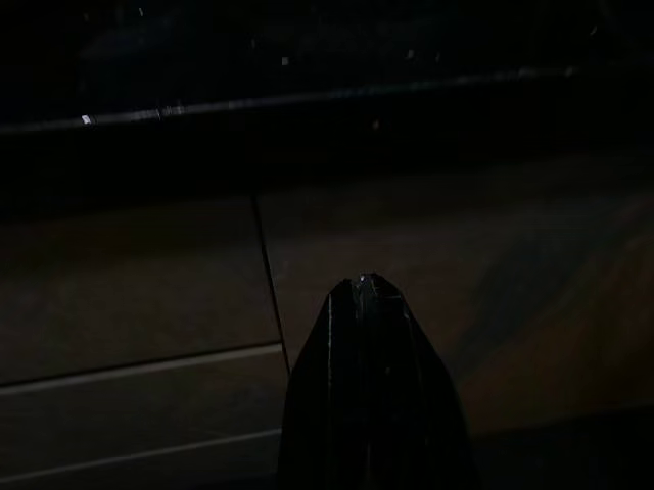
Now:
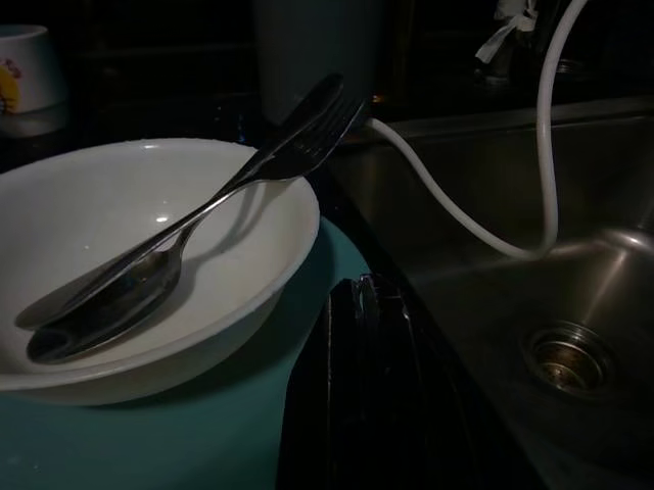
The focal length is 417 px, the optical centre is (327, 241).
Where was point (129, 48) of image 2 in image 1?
out of view
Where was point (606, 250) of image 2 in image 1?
out of view
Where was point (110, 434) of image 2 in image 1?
out of view
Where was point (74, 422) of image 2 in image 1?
out of view
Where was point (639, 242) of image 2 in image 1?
out of view
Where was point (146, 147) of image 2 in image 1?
out of view
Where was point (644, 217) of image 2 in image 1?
out of view
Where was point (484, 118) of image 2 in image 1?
out of view
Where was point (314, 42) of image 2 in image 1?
out of view
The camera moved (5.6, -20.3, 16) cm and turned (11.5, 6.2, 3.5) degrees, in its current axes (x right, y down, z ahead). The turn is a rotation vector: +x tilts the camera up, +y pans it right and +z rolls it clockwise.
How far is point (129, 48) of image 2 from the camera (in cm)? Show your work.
Match in image 1: out of view, so can't triangulate
Depth ≈ 42.7 cm
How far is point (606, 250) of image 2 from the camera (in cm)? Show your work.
Match in image 1: out of view, so can't triangulate
Depth ≈ 57.5 cm
